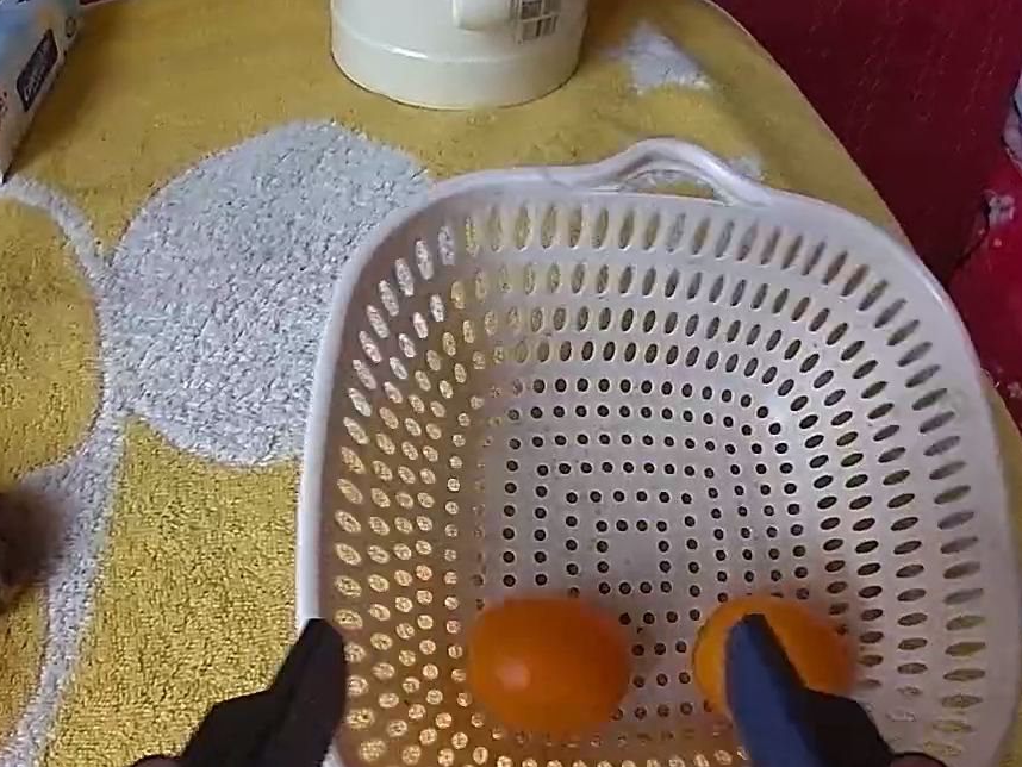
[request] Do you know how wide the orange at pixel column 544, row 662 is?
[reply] About 4.1 centimeters.
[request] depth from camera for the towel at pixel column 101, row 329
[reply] 22.7 centimeters.
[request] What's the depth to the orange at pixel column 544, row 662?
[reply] Maybe 17.0 centimeters.
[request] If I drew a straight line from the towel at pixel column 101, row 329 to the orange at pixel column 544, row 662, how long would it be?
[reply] Estimated: 19.1 centimeters.
